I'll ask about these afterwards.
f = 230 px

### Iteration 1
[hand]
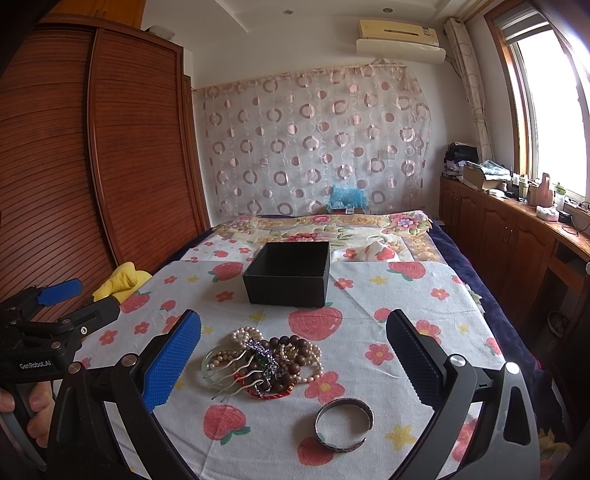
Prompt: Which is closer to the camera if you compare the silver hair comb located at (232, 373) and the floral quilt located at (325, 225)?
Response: the silver hair comb

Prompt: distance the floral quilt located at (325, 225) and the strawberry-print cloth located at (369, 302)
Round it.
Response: 113 cm

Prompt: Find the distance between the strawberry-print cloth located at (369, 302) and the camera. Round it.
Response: 34 cm

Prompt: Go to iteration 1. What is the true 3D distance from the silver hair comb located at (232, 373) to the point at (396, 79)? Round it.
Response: 240 cm


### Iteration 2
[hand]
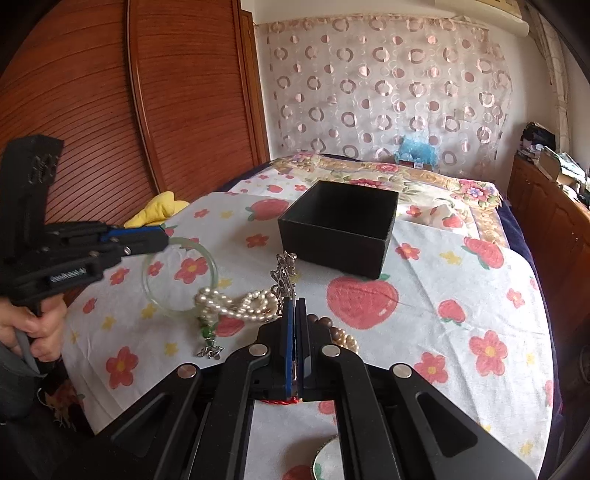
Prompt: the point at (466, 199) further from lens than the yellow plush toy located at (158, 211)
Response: yes

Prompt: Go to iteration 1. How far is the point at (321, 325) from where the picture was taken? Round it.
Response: 31 cm


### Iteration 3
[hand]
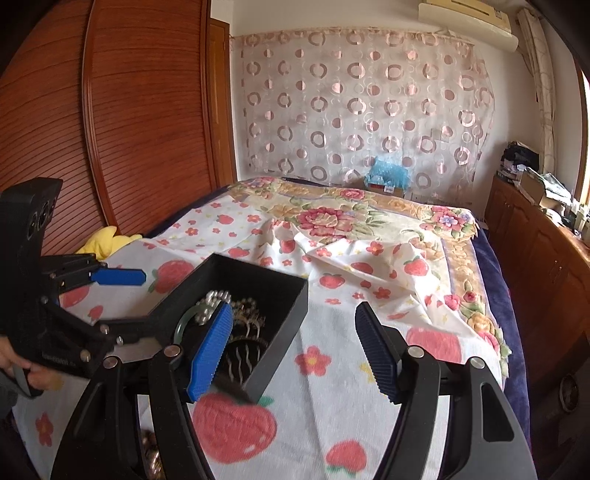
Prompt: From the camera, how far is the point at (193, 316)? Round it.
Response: 24 cm

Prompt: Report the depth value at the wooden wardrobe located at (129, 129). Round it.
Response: 67 cm


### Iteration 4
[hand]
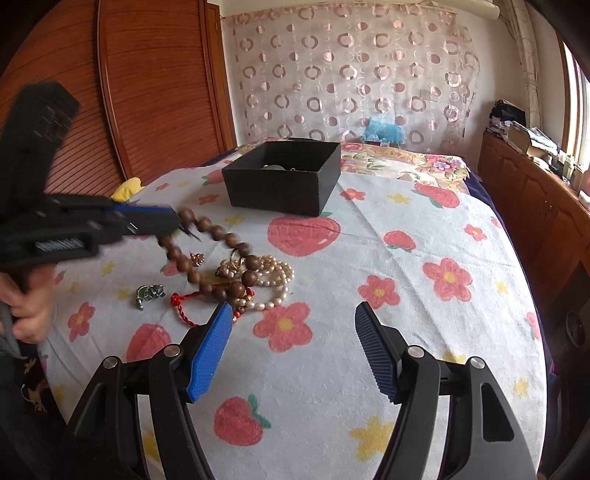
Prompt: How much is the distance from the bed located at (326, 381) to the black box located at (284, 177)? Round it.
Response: 20 cm

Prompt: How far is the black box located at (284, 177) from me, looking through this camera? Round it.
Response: 24 cm

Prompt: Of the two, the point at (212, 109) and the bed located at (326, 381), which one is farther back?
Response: the point at (212, 109)

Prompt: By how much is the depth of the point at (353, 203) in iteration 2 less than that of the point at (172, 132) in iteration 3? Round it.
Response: 57 cm

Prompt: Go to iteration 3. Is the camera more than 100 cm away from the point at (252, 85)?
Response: yes

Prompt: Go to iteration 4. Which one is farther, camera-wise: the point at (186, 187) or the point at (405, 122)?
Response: the point at (405, 122)

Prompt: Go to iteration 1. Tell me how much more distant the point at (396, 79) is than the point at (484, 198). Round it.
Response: 37 cm

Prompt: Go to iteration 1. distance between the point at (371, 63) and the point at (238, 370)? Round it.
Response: 245 cm

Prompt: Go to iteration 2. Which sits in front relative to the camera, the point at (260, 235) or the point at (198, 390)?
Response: the point at (198, 390)

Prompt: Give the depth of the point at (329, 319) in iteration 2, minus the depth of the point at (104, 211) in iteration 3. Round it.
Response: -46 cm

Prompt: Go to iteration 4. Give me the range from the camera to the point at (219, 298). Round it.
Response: 17 cm

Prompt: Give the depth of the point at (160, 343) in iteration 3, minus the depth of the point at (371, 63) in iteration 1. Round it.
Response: -133 cm

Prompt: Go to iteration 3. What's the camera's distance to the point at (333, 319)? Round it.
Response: 25 cm

